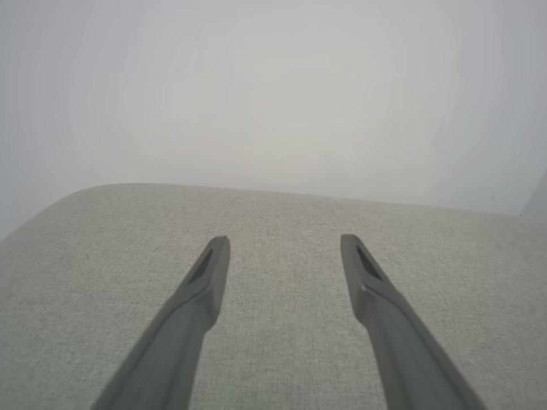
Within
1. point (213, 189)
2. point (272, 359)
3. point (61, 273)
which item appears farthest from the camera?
point (213, 189)

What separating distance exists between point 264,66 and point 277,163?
7.73 inches

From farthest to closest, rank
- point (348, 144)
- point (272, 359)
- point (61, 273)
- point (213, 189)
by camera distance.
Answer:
point (348, 144) → point (213, 189) → point (61, 273) → point (272, 359)

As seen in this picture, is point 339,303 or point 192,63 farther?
point 192,63

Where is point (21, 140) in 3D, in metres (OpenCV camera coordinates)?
(-0.540, -0.139, 0.616)

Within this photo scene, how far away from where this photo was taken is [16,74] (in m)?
0.547

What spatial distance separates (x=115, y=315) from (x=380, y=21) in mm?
603

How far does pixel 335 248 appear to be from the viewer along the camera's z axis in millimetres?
316

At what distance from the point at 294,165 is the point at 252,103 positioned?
0.159 m

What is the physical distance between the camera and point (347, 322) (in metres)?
0.231

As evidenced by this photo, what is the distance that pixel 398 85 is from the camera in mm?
554

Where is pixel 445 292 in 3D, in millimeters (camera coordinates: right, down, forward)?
(172, 88, 264)

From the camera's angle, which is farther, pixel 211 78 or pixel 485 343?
pixel 211 78

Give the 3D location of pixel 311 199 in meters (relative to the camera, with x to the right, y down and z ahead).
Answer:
(0.061, -0.009, 0.443)

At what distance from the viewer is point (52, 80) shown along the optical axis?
55.5cm

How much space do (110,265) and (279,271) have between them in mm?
170

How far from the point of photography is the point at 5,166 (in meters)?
0.647

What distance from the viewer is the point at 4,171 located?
25.70 inches

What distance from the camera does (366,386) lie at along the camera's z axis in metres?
0.187

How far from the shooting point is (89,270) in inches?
11.03

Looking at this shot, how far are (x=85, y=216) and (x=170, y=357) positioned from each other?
381 mm

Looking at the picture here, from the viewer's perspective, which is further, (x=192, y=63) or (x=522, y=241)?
(x=192, y=63)

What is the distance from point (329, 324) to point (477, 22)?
61.9cm
